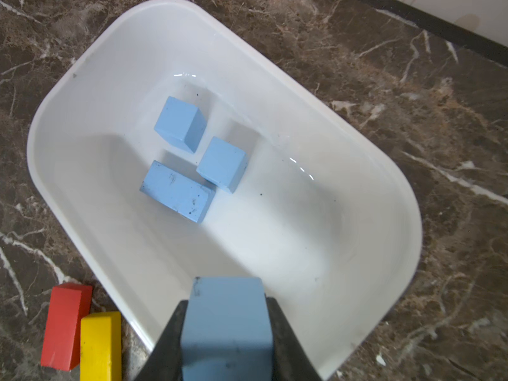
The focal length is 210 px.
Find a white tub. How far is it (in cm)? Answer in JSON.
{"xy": [368, 158], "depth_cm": 12.1}
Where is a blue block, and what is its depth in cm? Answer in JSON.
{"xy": [226, 316], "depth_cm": 7.6}
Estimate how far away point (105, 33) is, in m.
0.159
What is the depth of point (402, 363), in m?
0.155
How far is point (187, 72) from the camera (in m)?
0.211
